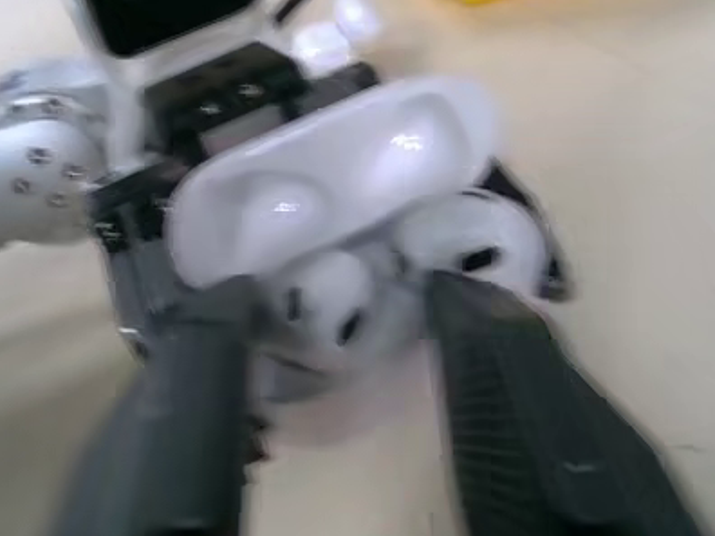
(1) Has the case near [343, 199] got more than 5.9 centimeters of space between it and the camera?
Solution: yes
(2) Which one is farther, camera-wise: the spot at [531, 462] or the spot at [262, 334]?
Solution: the spot at [262, 334]
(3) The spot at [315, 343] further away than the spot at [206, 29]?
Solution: no
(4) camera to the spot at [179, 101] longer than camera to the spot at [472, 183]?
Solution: yes
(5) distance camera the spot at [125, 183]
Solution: 15.8 centimeters
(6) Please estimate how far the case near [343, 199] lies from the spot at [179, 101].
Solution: 7.0 centimeters
